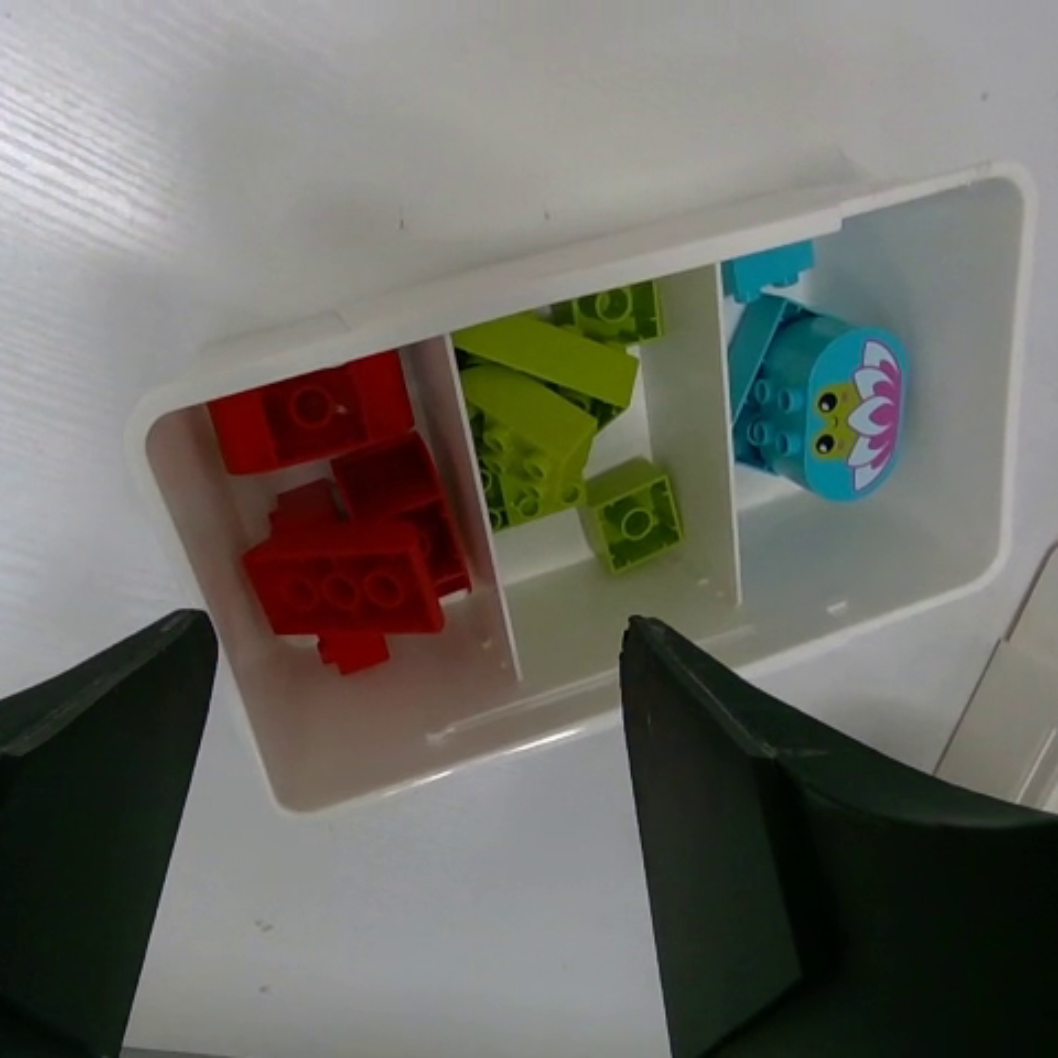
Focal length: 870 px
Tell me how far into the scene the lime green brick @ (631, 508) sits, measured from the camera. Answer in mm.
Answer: ~329 millimetres.
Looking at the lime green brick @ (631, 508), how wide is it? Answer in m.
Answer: ~0.035 metres.
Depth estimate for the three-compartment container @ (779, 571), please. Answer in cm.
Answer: ~33.0 centimetres.
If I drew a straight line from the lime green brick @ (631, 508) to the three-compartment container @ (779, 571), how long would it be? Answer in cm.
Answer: ~6.2 centimetres.
